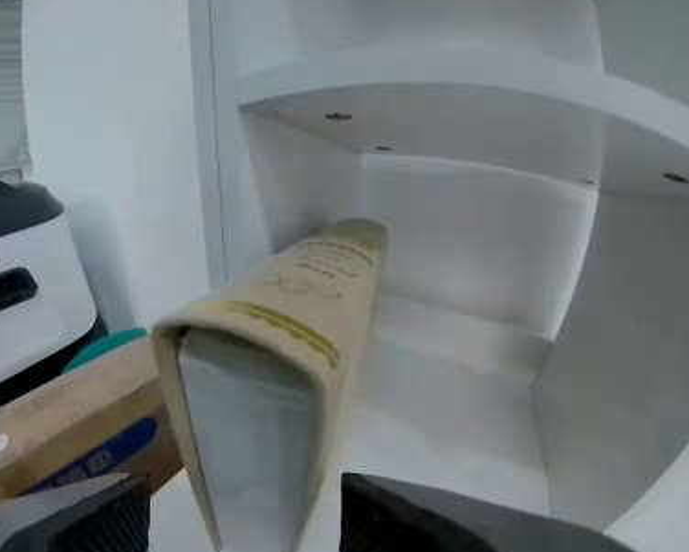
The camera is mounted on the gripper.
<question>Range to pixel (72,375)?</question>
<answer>310 millimeters</answer>
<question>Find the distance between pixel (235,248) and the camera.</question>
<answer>151 millimeters</answer>
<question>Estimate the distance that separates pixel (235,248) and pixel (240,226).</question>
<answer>13 millimeters</answer>
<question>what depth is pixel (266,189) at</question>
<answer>161 millimeters</answer>
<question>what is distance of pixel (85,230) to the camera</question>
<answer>643 millimeters</answer>
